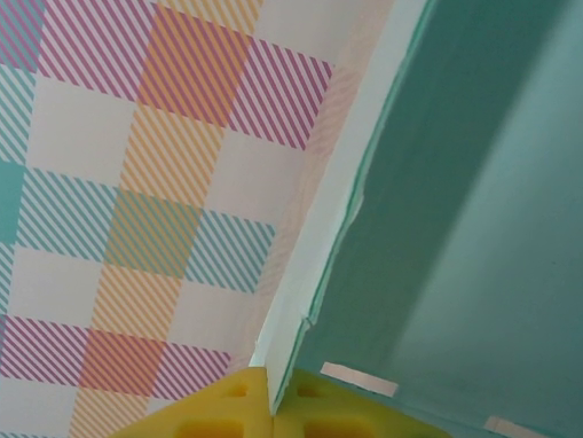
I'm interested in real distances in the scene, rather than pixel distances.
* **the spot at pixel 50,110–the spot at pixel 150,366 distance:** 311 millimetres
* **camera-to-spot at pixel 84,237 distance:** 455 millimetres
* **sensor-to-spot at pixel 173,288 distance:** 496 millimetres
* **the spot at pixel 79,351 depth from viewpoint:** 508 millimetres
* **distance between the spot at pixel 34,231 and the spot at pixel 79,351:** 156 millimetres
